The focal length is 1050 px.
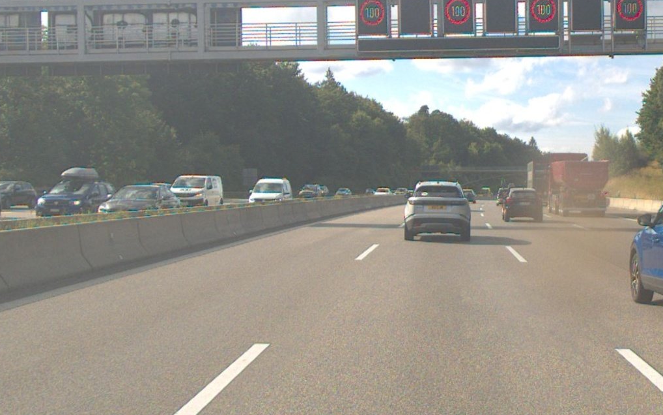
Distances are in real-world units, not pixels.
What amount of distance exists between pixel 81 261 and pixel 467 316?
26.8ft

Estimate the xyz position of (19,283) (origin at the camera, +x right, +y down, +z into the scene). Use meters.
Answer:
(-4.36, 1.01, 15.48)

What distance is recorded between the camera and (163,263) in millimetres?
20897

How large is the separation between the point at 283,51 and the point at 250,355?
129 ft

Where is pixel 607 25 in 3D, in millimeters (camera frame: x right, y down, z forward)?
(12257, -7757, 45769)

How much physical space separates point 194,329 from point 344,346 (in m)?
2.01

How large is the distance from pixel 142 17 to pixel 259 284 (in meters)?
35.8

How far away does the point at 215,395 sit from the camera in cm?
787

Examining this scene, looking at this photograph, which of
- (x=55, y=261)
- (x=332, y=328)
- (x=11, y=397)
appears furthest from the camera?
(x=55, y=261)

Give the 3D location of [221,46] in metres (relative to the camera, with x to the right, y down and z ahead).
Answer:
(-5.05, -7.13, 49.68)

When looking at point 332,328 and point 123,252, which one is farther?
point 123,252

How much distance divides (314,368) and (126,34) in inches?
1658

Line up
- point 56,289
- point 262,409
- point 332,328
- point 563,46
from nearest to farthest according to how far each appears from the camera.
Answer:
point 262,409 → point 332,328 → point 56,289 → point 563,46

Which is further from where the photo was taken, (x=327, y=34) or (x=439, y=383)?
(x=327, y=34)

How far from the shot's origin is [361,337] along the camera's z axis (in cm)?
1080

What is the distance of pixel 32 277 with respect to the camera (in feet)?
52.8

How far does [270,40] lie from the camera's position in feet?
161

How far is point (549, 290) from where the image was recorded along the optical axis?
621 inches

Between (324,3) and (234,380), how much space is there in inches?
1633

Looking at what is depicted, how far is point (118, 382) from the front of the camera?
845cm

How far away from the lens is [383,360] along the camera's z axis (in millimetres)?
9377

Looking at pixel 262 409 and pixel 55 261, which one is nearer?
pixel 262 409

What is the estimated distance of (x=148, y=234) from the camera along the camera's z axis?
2263cm
